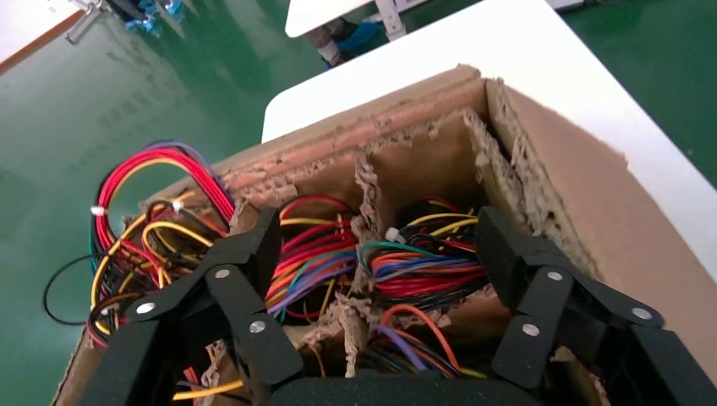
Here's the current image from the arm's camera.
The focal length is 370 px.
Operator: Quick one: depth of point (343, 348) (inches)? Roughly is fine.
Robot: about 7 inches
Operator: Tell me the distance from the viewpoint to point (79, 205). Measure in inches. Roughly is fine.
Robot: about 103 inches
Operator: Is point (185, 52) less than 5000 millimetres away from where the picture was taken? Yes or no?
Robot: yes
